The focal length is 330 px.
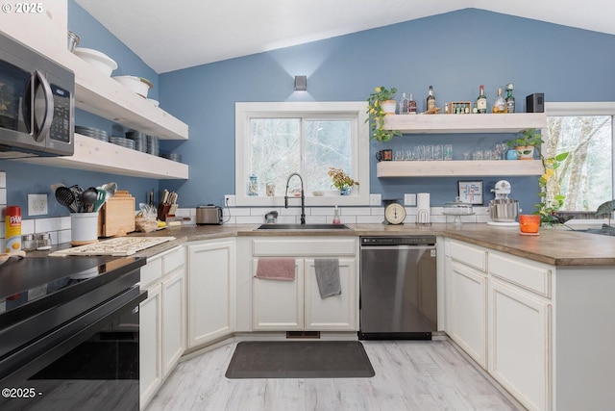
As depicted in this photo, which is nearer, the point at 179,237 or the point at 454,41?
the point at 179,237

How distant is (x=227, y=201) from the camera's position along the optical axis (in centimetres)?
321

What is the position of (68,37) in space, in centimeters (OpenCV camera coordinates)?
(-118, -83, 163)

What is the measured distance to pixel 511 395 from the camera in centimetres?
176

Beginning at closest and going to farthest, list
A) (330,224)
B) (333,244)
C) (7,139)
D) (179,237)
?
(7,139)
(179,237)
(333,244)
(330,224)

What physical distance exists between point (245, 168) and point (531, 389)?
2.66 metres

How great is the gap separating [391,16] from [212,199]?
2.40 m

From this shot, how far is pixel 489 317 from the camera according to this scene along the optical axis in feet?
6.40

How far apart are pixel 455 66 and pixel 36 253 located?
3.54m

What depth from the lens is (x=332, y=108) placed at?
319 cm

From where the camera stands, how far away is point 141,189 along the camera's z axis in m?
2.92

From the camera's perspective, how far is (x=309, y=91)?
3.21 m

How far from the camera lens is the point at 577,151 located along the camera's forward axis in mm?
3264

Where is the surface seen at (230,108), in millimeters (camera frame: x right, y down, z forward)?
(-752, -944, 3203)

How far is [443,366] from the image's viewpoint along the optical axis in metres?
2.23

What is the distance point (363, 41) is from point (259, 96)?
3.74ft

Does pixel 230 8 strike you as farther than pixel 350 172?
No

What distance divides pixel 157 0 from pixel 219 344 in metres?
2.44

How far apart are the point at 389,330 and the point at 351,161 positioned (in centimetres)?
162

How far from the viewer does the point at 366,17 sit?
297 centimetres

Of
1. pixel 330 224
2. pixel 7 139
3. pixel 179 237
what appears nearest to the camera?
pixel 7 139

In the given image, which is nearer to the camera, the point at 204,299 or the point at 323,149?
the point at 204,299

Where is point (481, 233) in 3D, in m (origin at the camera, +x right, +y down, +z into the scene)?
(1.25, 0.20, 2.36)
